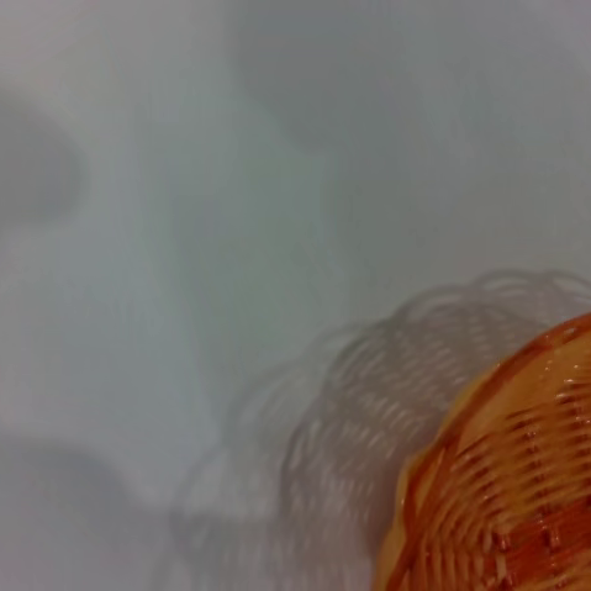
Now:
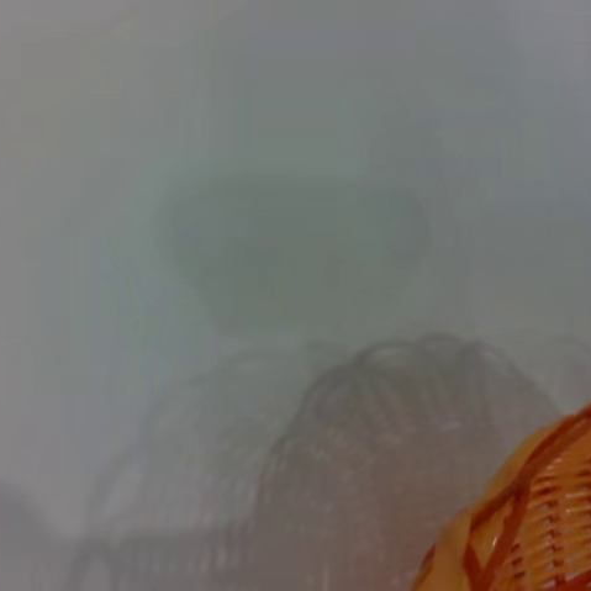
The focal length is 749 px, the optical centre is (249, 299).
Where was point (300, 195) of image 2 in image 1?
out of view
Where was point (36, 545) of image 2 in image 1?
[332, 105]
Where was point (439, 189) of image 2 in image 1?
out of view
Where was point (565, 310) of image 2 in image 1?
out of view
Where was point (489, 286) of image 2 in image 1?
out of view
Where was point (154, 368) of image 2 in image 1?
out of view
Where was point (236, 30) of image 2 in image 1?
out of view
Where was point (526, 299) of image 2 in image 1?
out of view
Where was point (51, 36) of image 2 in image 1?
out of view
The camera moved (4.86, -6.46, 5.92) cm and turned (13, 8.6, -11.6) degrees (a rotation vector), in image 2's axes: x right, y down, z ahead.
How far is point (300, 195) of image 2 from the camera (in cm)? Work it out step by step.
Same point in image 1: out of view, so can't triangulate
Estimated depth ≈ 26.3 cm
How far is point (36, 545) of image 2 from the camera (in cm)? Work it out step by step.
Same point in image 1: (332, 105)
Lens distortion: small
With the camera's turn undone = (332, 105) rotated by (-13, -8.6, 11.6) degrees = (238, 288)
Parallax in y = 288 − 545 = -257 px
Pixels from centre = 288 − 299 = -11 px
Depth = (focal length × move down − pixels from centre × move ahead) / parallax = (749 × (-6.46) − (-11) × 5.92) / (-257) = (-4838.54 − (-65.12)) / (-257) = -4773.42 / (-257) = 18.6 cm
